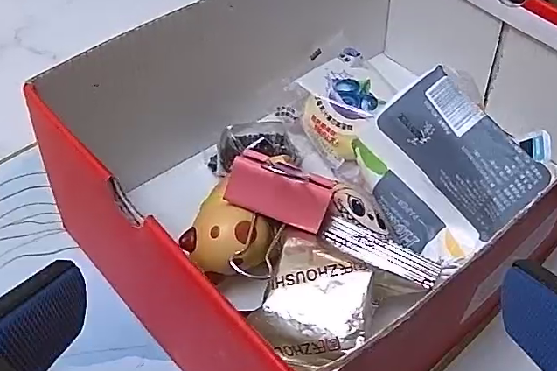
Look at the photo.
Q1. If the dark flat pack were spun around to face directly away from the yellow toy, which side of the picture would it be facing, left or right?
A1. right

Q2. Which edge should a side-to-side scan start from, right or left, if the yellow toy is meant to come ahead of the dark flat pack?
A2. left

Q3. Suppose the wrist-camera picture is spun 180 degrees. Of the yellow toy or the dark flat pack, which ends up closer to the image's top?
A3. the yellow toy

